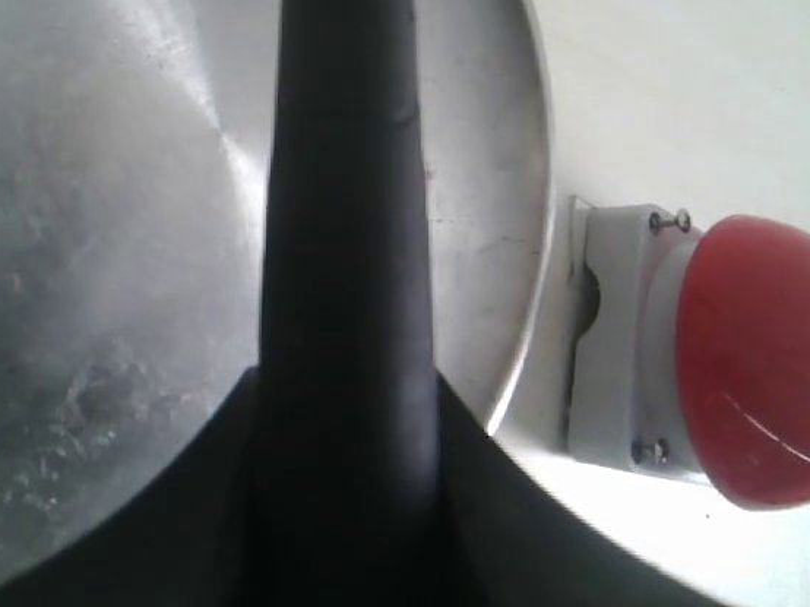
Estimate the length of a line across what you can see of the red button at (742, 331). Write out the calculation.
True size ≈ 8.6 cm
Opposite edges: (742, 217), (742, 505)
Apparent size = 505 - 217 = 288 px
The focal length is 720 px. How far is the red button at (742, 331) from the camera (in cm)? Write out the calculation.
Depth = focal length · true size / apparent size = 720 · 8.6 / 288 = 21.5 cm
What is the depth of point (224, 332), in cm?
15.5
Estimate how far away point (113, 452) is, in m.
0.139
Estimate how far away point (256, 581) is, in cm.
6.3
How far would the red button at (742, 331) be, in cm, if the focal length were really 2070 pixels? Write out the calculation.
Depth = focal length · true size / apparent size = 2070 · 8.6 / 288 = 61.8 cm
